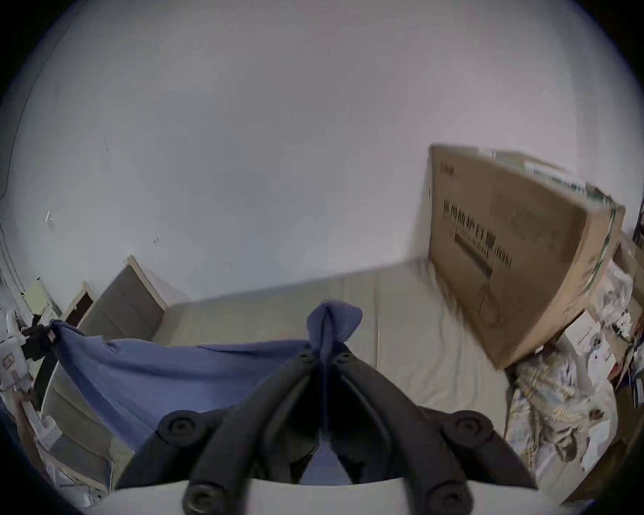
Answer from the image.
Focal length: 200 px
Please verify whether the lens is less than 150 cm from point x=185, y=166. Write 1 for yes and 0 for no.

1

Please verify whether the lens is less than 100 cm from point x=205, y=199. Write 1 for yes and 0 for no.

1

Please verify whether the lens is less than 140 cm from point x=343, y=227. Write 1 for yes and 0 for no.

1

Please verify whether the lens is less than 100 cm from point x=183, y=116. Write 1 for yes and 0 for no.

1

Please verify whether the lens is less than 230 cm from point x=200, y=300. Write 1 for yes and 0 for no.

1

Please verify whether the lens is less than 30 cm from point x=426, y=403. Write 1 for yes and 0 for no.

0

